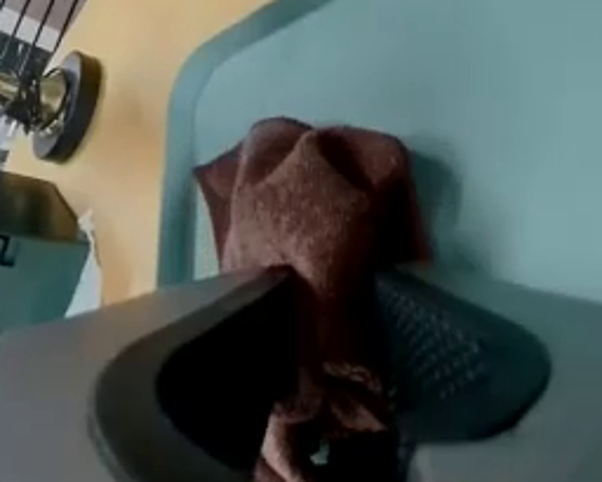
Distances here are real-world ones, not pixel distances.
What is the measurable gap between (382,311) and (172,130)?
0.156 meters

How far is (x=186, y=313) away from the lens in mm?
86

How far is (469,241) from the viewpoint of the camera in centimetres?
12.7

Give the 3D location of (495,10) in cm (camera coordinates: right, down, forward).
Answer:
(8.0, -7.8, 11.5)

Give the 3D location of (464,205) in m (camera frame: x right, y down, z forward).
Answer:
(0.057, -0.009, 0.128)

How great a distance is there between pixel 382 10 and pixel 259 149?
0.280ft

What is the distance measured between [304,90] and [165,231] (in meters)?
0.110

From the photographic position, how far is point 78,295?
0.255m

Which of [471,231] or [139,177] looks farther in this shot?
[139,177]

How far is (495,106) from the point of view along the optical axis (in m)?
0.120

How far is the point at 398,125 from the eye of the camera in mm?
139

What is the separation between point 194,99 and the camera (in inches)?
7.96

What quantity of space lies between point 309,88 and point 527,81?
92 mm

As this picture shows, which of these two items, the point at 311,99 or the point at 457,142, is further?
the point at 311,99

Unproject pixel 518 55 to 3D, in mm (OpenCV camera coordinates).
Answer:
(82, -58, 113)

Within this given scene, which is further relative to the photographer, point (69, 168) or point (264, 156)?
point (69, 168)

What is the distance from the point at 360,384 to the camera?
124 mm

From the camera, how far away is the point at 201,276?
0.633 ft

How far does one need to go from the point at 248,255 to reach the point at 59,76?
31.9 cm

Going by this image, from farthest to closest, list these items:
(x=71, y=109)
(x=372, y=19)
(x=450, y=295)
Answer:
(x=71, y=109), (x=372, y=19), (x=450, y=295)

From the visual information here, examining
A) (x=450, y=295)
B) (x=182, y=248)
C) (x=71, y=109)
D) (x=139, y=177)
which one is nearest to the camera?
(x=450, y=295)

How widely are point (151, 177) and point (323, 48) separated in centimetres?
14.3

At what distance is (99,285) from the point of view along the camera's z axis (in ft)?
0.804
